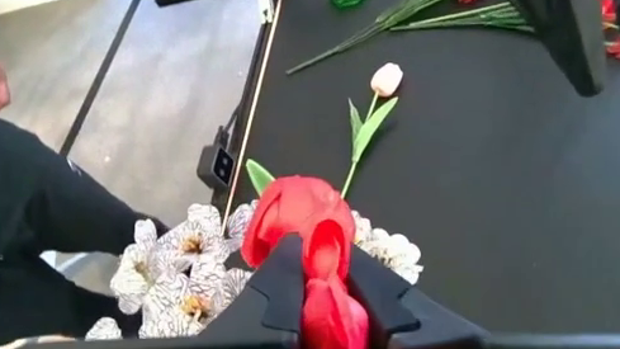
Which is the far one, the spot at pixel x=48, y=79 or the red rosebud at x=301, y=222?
spot at pixel x=48, y=79

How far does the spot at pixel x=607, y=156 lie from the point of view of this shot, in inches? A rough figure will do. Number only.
18

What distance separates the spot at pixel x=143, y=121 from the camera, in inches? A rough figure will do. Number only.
79

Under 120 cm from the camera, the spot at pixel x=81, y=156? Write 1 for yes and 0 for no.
0

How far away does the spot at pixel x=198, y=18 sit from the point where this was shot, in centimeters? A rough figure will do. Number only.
231

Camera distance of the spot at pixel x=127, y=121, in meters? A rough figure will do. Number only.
2.03

